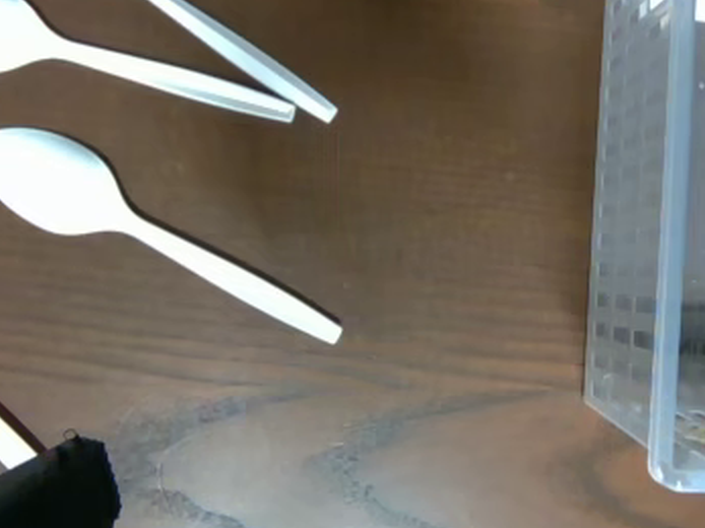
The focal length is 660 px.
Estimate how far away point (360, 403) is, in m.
0.291
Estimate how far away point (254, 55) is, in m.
0.287
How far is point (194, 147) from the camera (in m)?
0.283
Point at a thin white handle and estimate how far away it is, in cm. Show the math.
Pixel: (238, 281)
Edge pixels: (133, 223), (337, 337)
Span in the image = √((337 - 133)² + (337 - 223)²) = 234 px
Real span ≈ 9.9 cm
Distance from the camera = focal length × real span / span in the image = 660 × 9.9 / 234 = 27.9 cm
